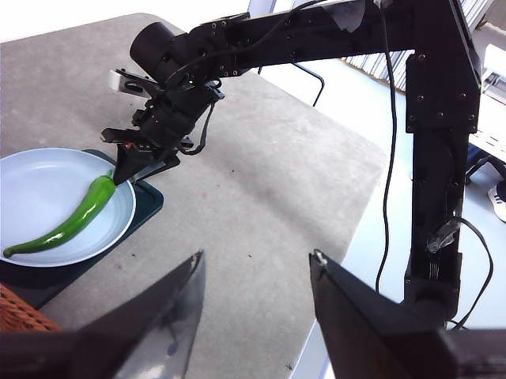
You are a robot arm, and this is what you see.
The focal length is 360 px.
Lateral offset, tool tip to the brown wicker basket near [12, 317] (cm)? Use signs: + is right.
-24.7
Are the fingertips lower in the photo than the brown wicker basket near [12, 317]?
no
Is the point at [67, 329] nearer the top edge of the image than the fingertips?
no
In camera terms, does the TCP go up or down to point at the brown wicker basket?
down
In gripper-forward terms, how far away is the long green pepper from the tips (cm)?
32.4
